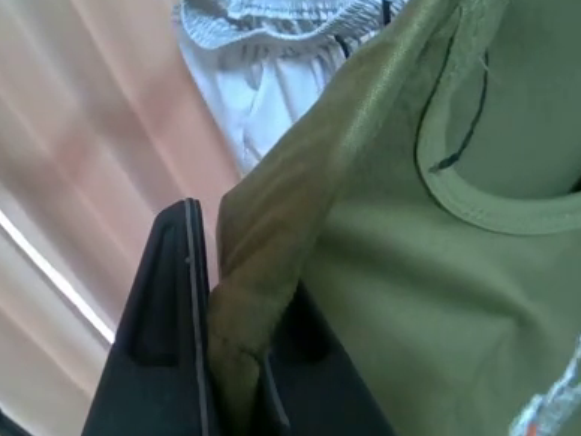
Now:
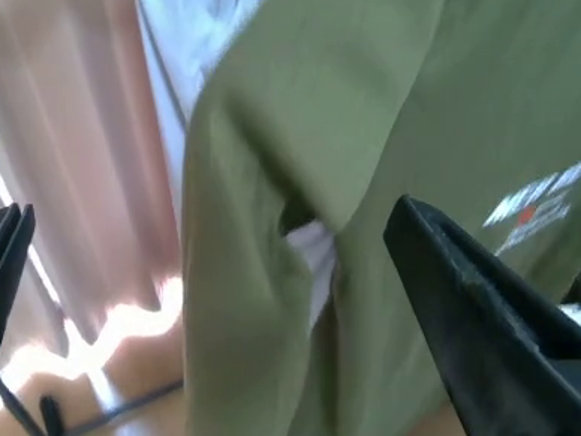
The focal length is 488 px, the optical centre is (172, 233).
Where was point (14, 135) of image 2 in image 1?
[83, 259]
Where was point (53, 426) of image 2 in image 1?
out of view
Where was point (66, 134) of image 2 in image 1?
[131, 243]
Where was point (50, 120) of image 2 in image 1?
[112, 236]
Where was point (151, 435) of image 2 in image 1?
out of view
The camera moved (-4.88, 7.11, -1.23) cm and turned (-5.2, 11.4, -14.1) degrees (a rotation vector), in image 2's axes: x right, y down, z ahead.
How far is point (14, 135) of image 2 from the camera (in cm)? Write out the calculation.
In image 1: (83, 259)
Lens distortion: small
With the camera's turn undone = (83, 259) rotated by (5.2, -11.4, 14.1) degrees = (-20, 179)
Shift in y = 179 - 135 = 44 px
Pixels from centre = 179 - 233 = -54 px
Depth = (focal length * move down - pixels from centre * move ahead) / shift = (488 * 7.11 - (-54) * (-1.23)) / 44 = (3469.68 - 66.42) / 44 = 3403.26 / 44 = 77.3 cm
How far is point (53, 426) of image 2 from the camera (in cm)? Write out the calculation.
In image 1: out of view, so can't triangulate
Estimated depth ~ 103.5 cm
